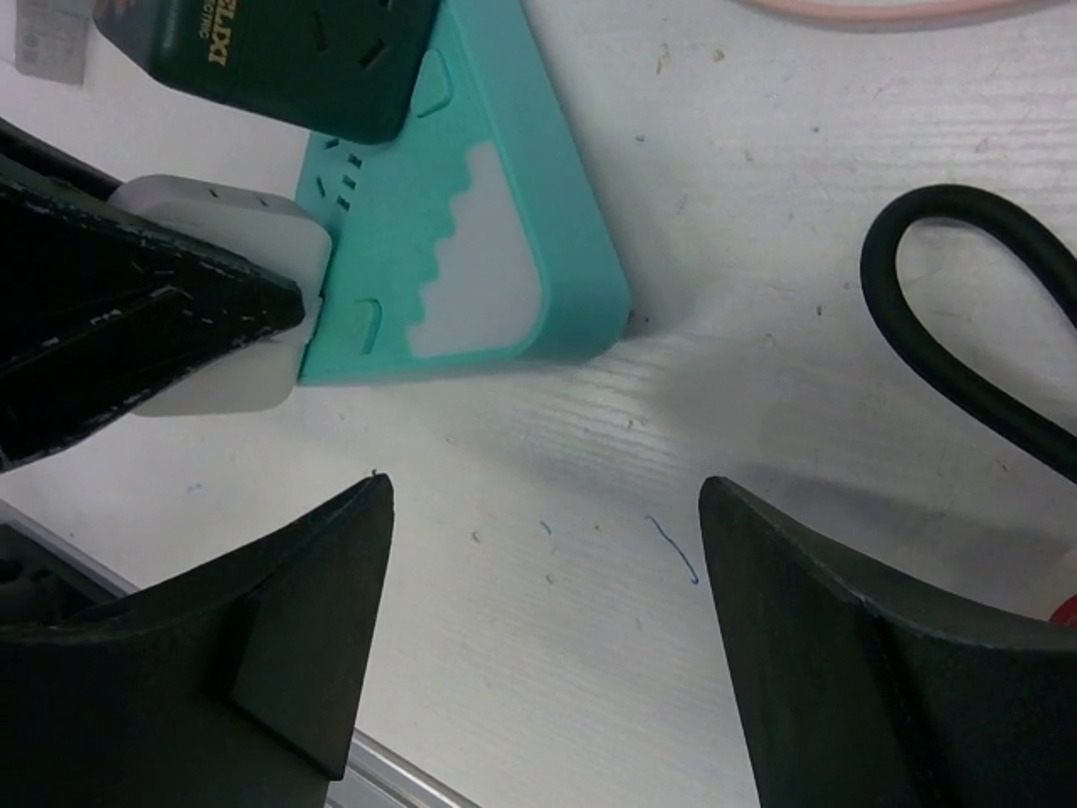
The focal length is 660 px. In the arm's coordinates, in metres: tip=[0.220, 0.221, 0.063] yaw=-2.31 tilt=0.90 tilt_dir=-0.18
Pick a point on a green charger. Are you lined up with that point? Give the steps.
Green charger: pixel (323, 66)
Going straight down, the gripper lands at: (649, 453)
Error right in the image ≈ -0.050 m
Error up in the image ≈ 0.096 m
Image right, in the arm's axes = (cos(yaw), sin(yaw)) = (cos(-2.31), sin(-2.31)) = (-0.674, -0.739)
Image up, in the arm's axes = (-sin(yaw), cos(yaw)) = (0.739, -0.674)
Move = error right × image right + error up × image up = -0.050 × (-0.674, -0.739) + 0.096 × (0.739, -0.674) = (0.105, -0.028) m
Target = tip + move = (0.220, 0.221) + (0.105, -0.028) = (0.325, 0.193) m
Length of the move = √(0.105² + (-0.028)²) = 0.109 m
Lined up (within 0.02 m)? 0.109 ≥ 0.02, so no
